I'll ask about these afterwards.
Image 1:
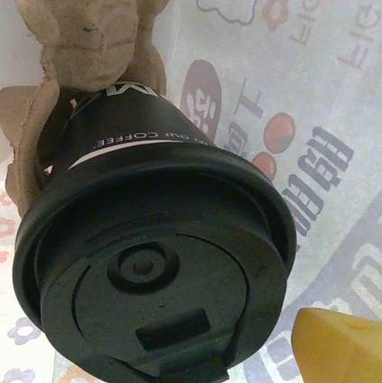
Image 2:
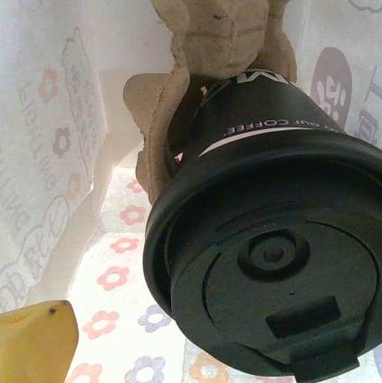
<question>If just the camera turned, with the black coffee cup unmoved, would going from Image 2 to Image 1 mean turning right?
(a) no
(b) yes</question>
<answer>b</answer>
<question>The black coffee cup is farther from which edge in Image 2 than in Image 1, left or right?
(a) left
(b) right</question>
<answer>a</answer>
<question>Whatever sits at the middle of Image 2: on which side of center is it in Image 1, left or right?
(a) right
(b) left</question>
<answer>b</answer>
